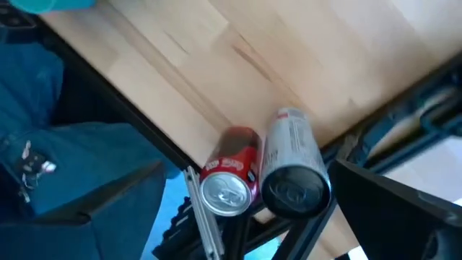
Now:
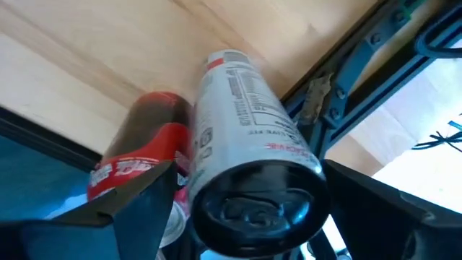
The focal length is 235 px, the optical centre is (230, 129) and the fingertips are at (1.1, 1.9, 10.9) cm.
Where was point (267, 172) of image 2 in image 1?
[300, 172]
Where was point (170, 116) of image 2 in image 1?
[249, 142]
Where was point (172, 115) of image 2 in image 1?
[249, 142]
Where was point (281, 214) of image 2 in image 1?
[305, 194]
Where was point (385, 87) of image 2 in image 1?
[403, 153]
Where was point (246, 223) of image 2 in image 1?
[287, 196]
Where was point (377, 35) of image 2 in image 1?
[398, 114]
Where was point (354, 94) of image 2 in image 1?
[376, 155]
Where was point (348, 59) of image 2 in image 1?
[374, 126]
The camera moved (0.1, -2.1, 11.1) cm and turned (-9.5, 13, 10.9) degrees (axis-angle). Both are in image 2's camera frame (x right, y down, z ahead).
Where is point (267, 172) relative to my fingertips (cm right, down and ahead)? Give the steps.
Same point in image 1: (300, 172)
Lens distortion: small
With the camera's turn undone = (300, 172) rotated by (9.5, -13, -10.9) degrees = (247, 123)
Parallax in y = 123 - 172 = -49 px
Pixels from centre = 123 - 129 = -6 px
Depth = (focal length * move down - pixels from centre * move ahead) / parallax = (235 * (-2.1) - (-6) * 11.1) / (-49) = (-493.5 - (-66.6)) / (-49) = -426.9 / (-49) = 8.7 cm
Right of the camera = (x - centre x) * depth / focal length = (267 - 230) * 8.7 / 235 = 1.4 cm
Down from the camera = (y - centre y) * depth / focal length = (172 - 129) * 8.7 / 235 = 1.6 cm
From the fingertips = (right, down, depth) - fingertips = (1.4, 1.6, 8.7) - (1.1, 1.9, 10.9) = (0.3, -0.3, -2.2) cm
Is that point where the fingertips would close? maybe
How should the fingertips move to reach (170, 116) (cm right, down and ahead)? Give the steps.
Same point in image 1: (249, 142)
Lens distortion: small
With the camera's turn undone = (249, 142) rotated by (9.5, -13, -10.9) degrees = (194, 104)
Parallax in x = 194 - 170 = 24 px
Pixels from centre = 194 - 230 = -36 px
Depth = (focal length * move right - pixels from centre * move ahead) / parallax = (235 * 0.1 - (-36) * 11.1) / 24 = (23.5 - (-399.6)) / 24 = 423.1 / 24 = 17.6 cm
Right of the camera = (x - centre x) * depth / focal length = (170 - 230) * 17.6 / 235 = -4.5 cm
Down from the camera = (y - centre y) * depth / focal length = (116 - 129) * 17.6 / 235 = -1.0 cm
From the fingertips = (right, down, depth) - fingertips = (-4.5, -1.0, 17.6) - (1.1, 1.9, 10.9) = (-5.6, -2.9, 6.7) cm
Is that point where the fingertips would close? no
